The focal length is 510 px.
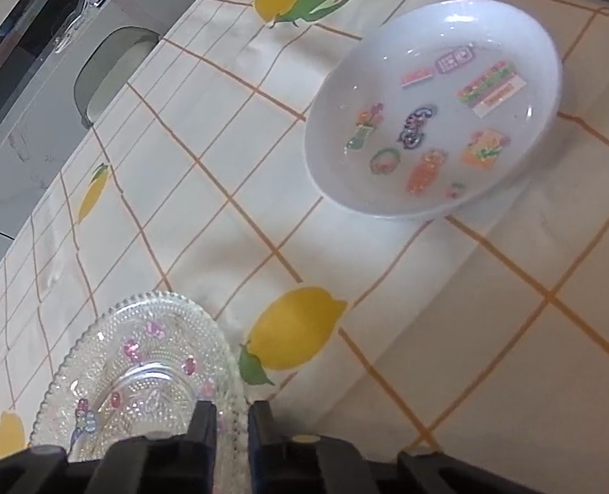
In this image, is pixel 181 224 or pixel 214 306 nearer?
pixel 214 306

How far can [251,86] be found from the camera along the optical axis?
266mm

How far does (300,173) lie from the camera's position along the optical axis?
8.21 inches

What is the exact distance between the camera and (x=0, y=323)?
1.160 ft

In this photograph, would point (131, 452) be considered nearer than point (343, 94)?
Yes

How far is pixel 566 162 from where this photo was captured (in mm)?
137

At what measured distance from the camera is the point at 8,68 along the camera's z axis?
52.78 inches

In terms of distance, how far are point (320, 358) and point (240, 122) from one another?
0.462ft

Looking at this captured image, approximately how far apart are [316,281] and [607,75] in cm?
12.1

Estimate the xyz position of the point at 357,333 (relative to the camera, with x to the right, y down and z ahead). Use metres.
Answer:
(0.016, 0.026, 0.157)

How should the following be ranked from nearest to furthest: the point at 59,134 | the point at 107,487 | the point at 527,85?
the point at 107,487 → the point at 527,85 → the point at 59,134

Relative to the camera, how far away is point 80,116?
50.30 inches

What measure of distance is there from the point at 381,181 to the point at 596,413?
99 millimetres

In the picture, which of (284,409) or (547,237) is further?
(284,409)

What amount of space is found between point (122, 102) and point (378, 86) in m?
0.267

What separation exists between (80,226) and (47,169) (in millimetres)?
1144

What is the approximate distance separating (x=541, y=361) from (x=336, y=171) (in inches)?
3.75

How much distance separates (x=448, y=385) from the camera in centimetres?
13.1

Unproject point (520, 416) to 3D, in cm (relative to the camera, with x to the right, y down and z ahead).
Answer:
(5.4, 4.0, 11.5)

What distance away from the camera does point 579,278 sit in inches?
4.78

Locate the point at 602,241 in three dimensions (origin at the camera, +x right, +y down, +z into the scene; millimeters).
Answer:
(79, -3, 121)

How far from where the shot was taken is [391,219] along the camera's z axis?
15.7 cm

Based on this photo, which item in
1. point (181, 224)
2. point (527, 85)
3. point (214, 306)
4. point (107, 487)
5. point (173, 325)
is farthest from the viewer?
point (181, 224)
